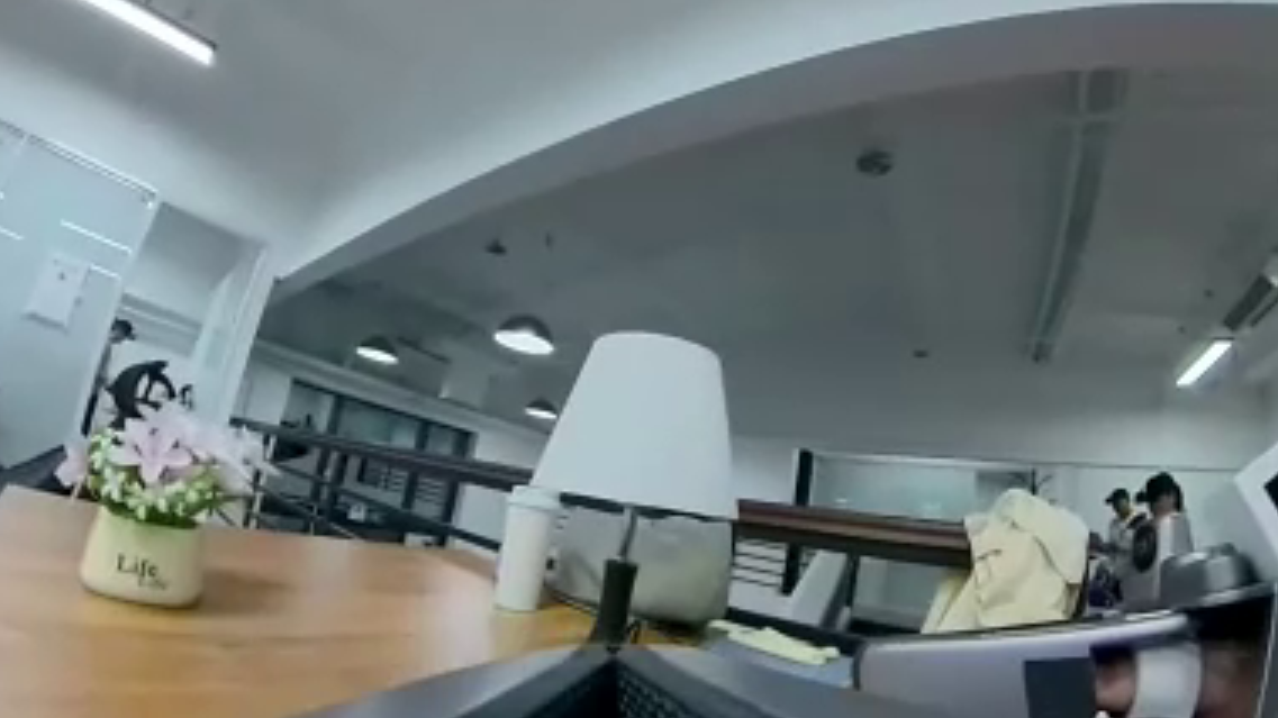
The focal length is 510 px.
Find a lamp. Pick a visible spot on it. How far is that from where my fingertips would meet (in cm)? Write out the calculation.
Where the fingertips would meet: at (655, 629), depth ~ 11.0 cm
Lamp: at (642, 433), depth ~ 45.0 cm
Ahead = object depth - fingertip depth = 45.0 - 11.0 = 34.0 cm
Right of the fingertips ~ 1.2 cm
Down from the fingertips ~ -2.0 cm
Total distance = sqrt(ahead**2 + right**2 + down**2) = sqrt(34.0**2 + 1.2**2 + (-2.0)**2) = 34.1 cm
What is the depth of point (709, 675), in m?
0.092
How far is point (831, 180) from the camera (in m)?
3.090
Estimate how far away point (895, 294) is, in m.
4.171
